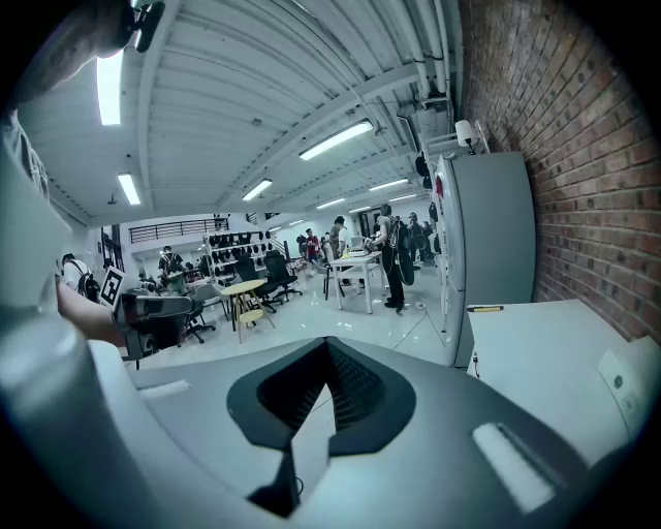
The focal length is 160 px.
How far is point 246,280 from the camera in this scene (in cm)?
267.6

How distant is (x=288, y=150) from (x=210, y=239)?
9.981 feet

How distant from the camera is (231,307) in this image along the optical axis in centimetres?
210.4

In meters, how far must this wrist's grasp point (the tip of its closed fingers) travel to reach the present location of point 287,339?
2.015

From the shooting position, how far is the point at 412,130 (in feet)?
5.865

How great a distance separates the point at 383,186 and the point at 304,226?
281.1cm

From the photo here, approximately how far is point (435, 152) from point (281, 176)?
10.957 ft

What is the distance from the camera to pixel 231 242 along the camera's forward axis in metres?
4.019

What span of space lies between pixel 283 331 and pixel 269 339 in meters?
0.235

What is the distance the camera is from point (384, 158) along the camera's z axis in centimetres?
299.5

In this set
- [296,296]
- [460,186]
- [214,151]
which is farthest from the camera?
[296,296]

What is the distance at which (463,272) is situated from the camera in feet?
2.565

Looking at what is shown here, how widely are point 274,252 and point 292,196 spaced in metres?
2.044

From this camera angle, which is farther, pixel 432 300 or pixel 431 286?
pixel 431 286

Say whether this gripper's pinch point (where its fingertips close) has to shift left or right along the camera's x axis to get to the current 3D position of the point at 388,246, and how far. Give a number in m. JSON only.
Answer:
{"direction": "right", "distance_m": 0.824}

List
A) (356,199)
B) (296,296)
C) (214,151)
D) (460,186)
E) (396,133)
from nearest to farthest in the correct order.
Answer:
1. (460,186)
2. (214,151)
3. (396,133)
4. (296,296)
5. (356,199)

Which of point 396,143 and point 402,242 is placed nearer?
point 402,242

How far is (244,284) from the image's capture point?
7.071 feet

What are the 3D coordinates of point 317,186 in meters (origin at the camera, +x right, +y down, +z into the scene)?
(-0.353, -2.124, 4.126)

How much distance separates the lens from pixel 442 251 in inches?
50.18

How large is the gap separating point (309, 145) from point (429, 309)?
10.877 feet

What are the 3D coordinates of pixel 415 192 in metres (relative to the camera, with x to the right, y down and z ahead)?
(2.730, -2.203, 4.356)

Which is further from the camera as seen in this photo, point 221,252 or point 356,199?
point 356,199

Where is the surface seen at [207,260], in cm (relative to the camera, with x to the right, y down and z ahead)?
(-343.1, -2.3, 367.9)

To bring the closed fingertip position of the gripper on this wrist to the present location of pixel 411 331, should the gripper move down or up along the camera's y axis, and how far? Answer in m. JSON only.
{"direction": "down", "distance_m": 0.733}

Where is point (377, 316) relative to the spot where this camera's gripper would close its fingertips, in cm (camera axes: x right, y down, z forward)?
(66.1, 70.7, 192.4)

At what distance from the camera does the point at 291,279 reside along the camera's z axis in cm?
336.9
